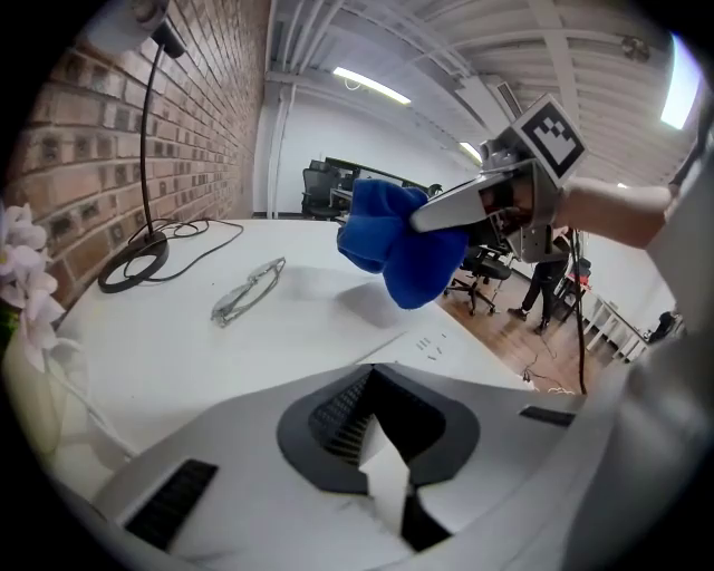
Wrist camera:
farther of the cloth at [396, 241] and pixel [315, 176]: Pixel [315, 176]
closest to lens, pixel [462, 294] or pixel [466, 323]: Pixel [466, 323]
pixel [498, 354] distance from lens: 1.27 metres
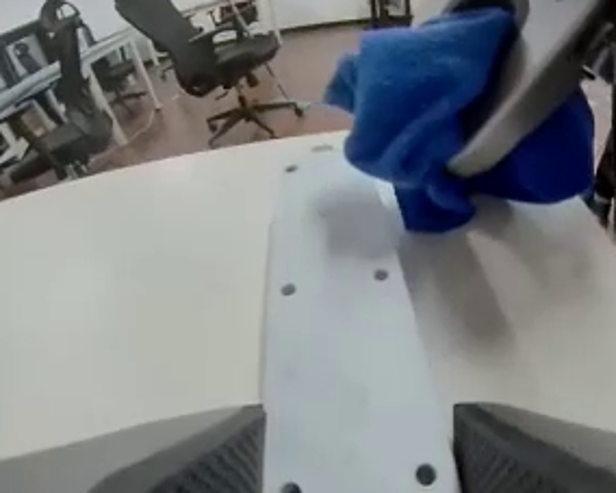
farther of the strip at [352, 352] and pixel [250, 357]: Pixel [250, 357]
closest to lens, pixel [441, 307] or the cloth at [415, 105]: The cloth at [415, 105]
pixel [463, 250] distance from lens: 0.17 metres
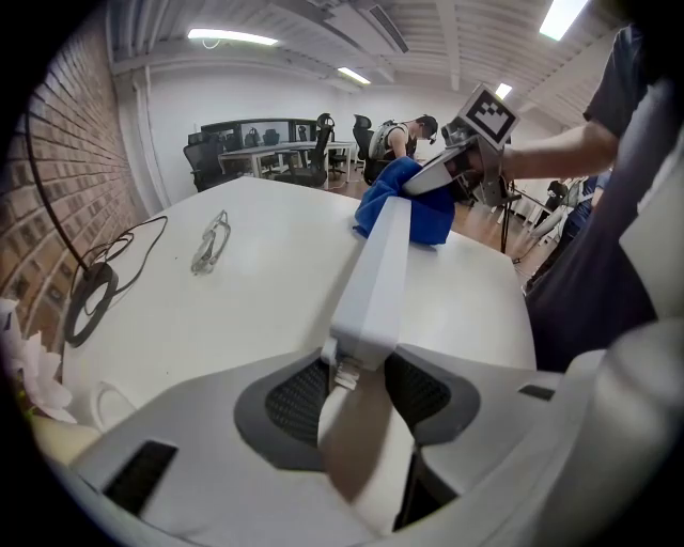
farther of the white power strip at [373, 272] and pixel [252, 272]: Pixel [252, 272]
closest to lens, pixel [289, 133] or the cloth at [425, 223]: The cloth at [425, 223]
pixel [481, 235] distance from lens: 2.15 metres
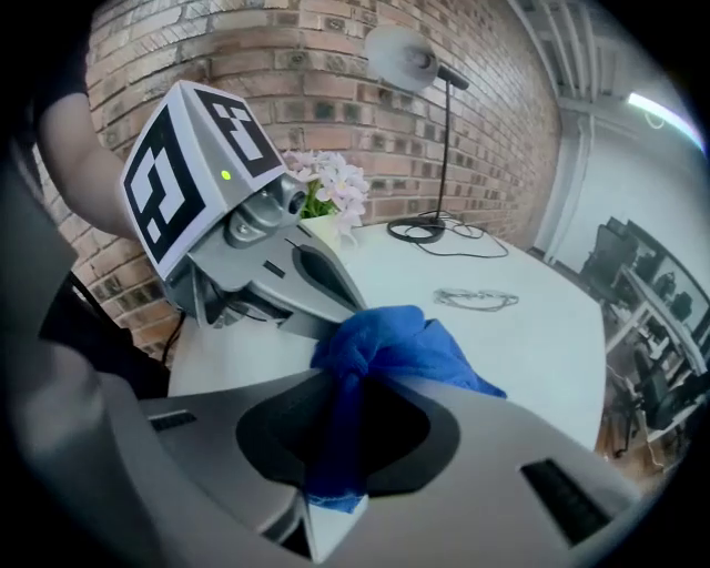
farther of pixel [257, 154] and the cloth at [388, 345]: The cloth at [388, 345]
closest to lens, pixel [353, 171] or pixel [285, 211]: Pixel [285, 211]
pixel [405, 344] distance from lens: 0.11 metres
